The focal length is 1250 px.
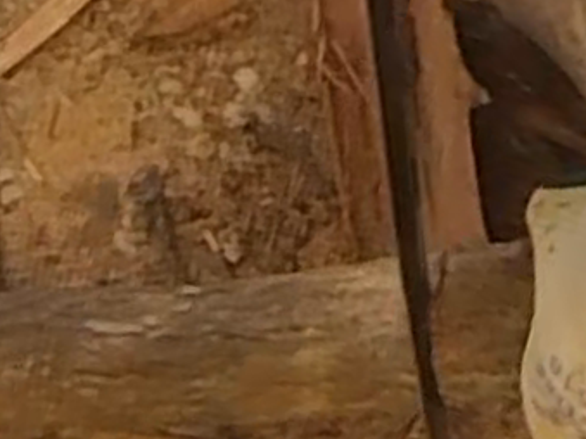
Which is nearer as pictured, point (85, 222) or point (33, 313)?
point (33, 313)

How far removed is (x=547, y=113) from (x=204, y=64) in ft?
0.564

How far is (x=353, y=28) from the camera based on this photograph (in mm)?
614

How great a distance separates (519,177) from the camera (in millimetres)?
612

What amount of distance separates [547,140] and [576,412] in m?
0.250

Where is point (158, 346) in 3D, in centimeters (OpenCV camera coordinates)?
(-5.1, 4.8, 47.6)

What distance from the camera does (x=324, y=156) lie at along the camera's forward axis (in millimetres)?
605

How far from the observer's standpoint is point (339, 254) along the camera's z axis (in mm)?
590

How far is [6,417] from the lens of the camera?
505 mm

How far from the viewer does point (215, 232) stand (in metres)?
0.594

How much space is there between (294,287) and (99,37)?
0.725 ft

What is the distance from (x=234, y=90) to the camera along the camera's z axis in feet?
2.039

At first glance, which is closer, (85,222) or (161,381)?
(161,381)

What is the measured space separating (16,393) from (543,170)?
0.277 metres

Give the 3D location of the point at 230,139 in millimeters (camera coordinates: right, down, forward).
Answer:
(-30, -39, 613)

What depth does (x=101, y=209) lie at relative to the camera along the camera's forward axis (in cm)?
60.1

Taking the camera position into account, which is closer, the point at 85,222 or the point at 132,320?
the point at 132,320

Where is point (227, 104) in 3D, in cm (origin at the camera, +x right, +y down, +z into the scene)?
(-3.2, -5.7, 61.8)

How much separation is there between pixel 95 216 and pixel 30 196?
34mm

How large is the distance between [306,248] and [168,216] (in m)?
0.067

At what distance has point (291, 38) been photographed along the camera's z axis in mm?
631
